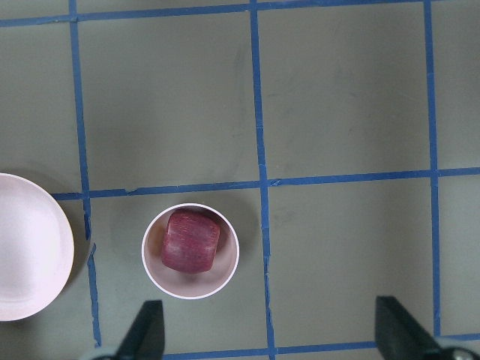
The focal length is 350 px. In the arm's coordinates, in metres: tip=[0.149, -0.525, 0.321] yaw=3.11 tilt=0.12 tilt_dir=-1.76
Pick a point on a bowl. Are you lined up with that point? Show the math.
Bowl: pixel (182, 285)
Spot straight below the gripper: (248, 225)
Gap right in the image ≈ -0.088 m
Gap up in the image ≈ -0.073 m
Image right, in the arm's axes = (cos(yaw), sin(yaw)) = (cos(3.11), sin(3.11)) = (-1.000, 0.032)
Image up, in the arm's axes = (-sin(yaw), cos(yaw)) = (-0.032, -1.000)
Move = gap right × image right + gap up × image up = -0.088 × (-1.000, 0.032) + (-0.073) × (-0.032, -1.000) = (0.090, 0.070) m
New position = tip + move = (0.149, -0.525) + (0.090, 0.070) = (0.239, -0.455) m
Length of the move = √(0.090² + 0.070²) = 0.114 m
Lined up (within 0.02 m)? 0.114 ≥ 0.02, so no
